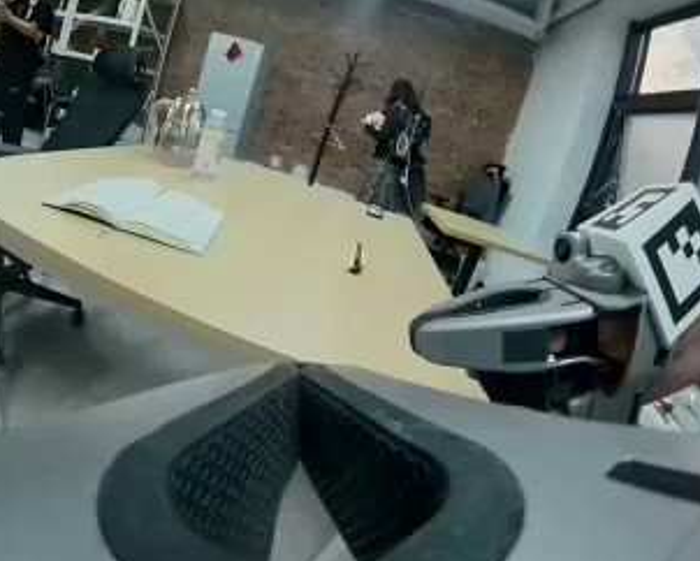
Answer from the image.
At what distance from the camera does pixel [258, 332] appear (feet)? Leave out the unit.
1.2
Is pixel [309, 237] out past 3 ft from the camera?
nope
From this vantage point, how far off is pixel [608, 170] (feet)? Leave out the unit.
7.6
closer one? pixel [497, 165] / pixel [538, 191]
pixel [538, 191]
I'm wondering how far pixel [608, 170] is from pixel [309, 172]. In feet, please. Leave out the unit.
8.6
